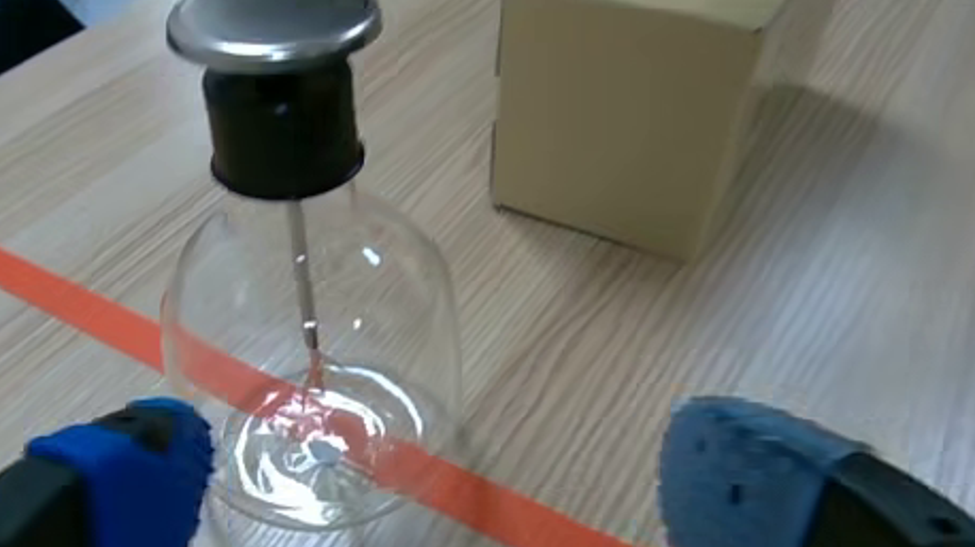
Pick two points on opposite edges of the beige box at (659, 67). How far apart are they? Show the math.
True size ≈ 10.2 cm
Endpoints: (502, 0), (753, 108)
Apparent size = √((753 - 502)² + (108 - 0)²) = 273 px
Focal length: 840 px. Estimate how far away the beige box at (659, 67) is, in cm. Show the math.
Depth = focal length · true size / apparent size = 840 · 10.2 / 273 = 31.4 cm
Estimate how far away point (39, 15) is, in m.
0.656
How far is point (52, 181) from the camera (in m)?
0.436
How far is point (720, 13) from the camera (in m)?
0.286
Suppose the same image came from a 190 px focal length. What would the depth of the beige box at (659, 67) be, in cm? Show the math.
Depth = focal length · true size / apparent size = 190 · 10.2 / 273 = 7.1 cm
